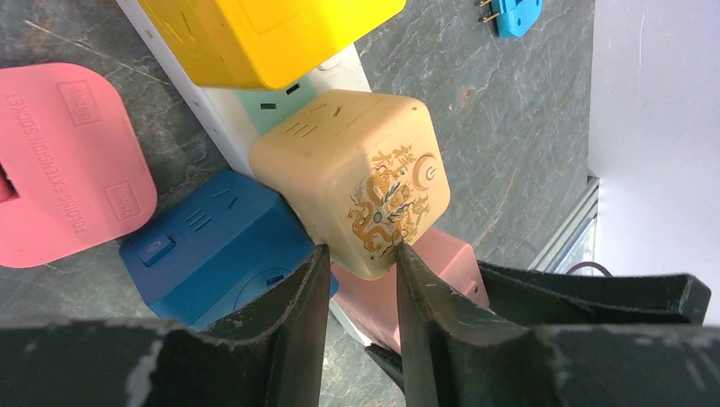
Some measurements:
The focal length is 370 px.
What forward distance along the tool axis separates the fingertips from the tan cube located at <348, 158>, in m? 0.007 m
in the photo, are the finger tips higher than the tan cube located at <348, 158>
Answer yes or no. No
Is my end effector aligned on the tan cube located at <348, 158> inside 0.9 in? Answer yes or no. No
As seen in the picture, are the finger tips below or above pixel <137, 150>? Below
